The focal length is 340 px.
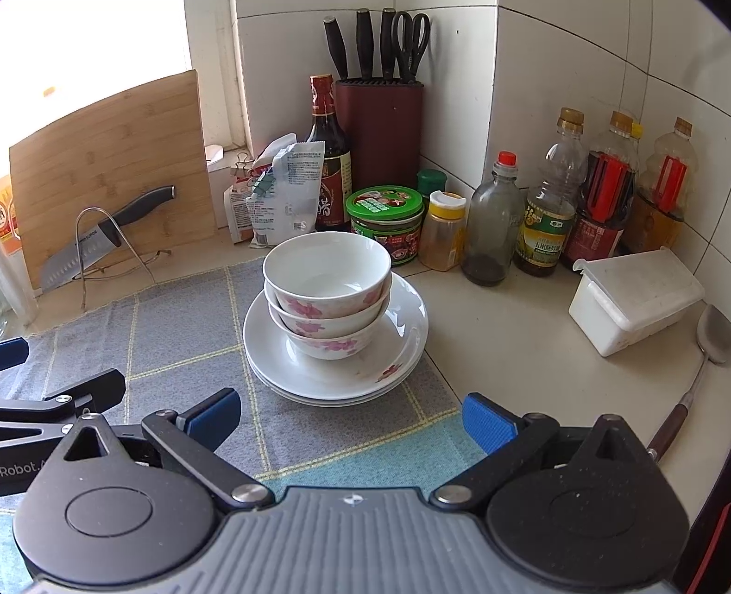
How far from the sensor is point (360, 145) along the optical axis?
18.48 inches

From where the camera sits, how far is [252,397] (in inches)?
12.49

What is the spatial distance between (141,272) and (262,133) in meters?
0.30

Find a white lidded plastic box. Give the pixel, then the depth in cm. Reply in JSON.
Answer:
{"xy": [636, 302], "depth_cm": 31.0}

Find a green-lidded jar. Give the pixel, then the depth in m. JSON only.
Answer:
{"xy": [386, 223], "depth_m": 0.426}

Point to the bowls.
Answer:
[328, 293]

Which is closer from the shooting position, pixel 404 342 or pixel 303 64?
pixel 404 342

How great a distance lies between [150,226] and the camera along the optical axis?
0.41m

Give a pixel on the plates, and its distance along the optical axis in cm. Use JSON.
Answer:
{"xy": [402, 330], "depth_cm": 34.1}

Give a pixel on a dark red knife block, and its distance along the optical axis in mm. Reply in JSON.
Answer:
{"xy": [381, 130], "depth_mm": 461}

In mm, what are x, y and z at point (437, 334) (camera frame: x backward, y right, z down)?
(-381, 80, 41)

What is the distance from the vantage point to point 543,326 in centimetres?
38.7

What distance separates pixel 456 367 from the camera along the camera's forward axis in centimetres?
34.6

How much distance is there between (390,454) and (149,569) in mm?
269

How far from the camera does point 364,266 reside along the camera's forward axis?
1.045ft

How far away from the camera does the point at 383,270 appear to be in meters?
0.29

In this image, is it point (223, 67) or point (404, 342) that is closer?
point (404, 342)

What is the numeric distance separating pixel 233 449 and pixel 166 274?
322mm

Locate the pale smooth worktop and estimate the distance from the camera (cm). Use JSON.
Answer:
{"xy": [504, 348], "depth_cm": 36.4}

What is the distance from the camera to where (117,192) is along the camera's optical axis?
38.3cm

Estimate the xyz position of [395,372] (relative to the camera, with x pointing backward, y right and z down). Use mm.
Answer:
(-295, 27, 66)

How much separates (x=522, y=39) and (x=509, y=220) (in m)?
0.23

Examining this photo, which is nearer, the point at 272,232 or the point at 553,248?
the point at 553,248
